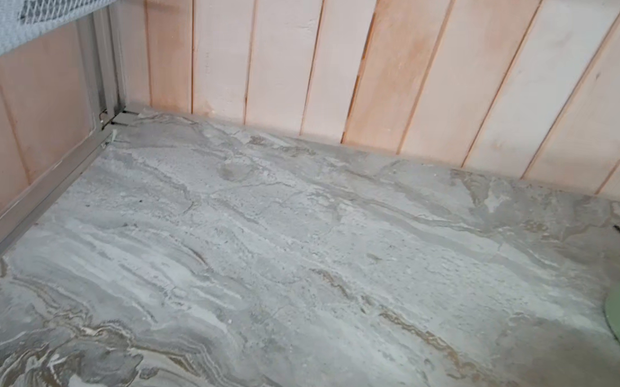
**Question:** Depth to the spot at pixel (164, 31), please.
**Answer:** About 40.0 centimetres

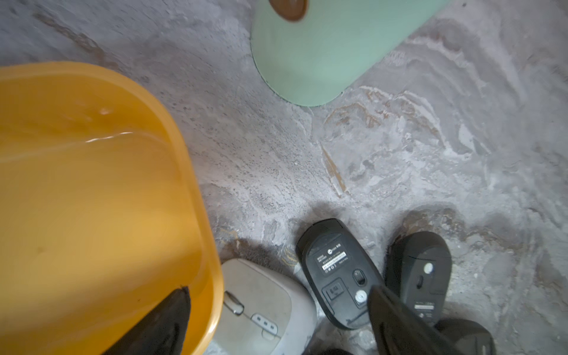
**Question:** Depth to the spot at pixel (423, 95), please.
**Answer:** About 22.3 centimetres

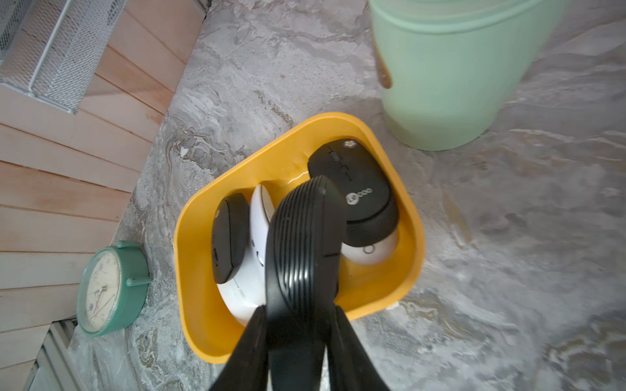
**Question:** Depth to the spot at pixel (512, 290), please.
**Answer:** About 17.8 centimetres

